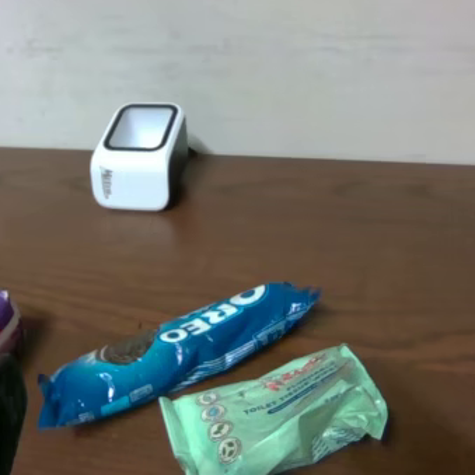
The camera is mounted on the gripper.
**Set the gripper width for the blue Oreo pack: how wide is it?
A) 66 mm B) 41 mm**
B)

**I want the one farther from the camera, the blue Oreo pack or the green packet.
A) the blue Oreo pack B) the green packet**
A)

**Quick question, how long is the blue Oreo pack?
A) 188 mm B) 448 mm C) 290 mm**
A)

